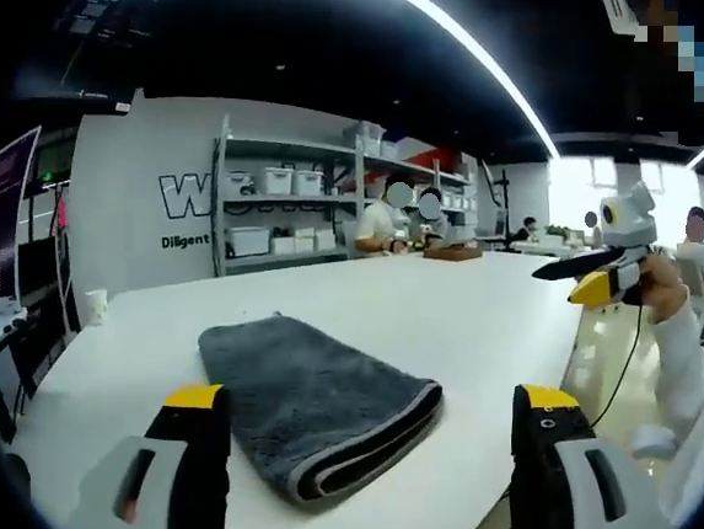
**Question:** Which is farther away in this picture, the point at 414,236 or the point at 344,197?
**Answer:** The point at 344,197

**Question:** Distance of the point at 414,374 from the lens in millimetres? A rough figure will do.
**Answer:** 308mm

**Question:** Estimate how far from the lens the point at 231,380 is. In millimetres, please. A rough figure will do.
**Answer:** 252mm

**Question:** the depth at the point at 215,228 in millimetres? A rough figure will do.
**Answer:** 2439mm

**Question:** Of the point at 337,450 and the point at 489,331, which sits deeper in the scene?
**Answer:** The point at 489,331

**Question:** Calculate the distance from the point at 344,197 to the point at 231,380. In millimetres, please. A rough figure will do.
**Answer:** 2645mm

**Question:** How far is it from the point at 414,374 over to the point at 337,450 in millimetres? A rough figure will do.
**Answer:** 185mm

